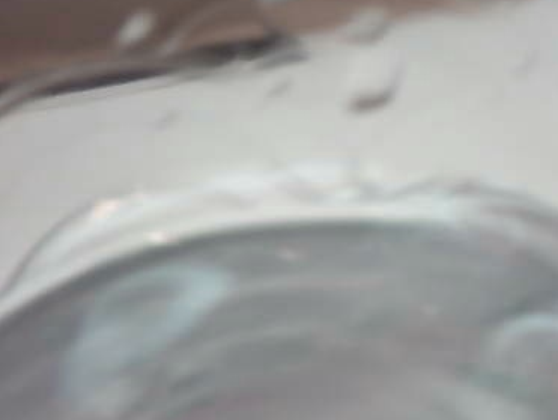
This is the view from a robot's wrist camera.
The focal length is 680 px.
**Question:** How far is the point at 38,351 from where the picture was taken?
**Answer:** It's about 0.260 meters away.

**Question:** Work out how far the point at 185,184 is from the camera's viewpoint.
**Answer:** The point at 185,184 sits about 0.367 meters away.

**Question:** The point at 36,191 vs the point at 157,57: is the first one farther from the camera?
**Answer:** No.

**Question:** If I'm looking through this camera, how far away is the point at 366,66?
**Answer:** 0.512 meters, roughly.

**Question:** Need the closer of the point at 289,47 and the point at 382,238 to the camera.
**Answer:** The point at 382,238 sits closer.

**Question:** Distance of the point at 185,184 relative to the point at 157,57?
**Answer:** About 0.208 meters, straight-line.

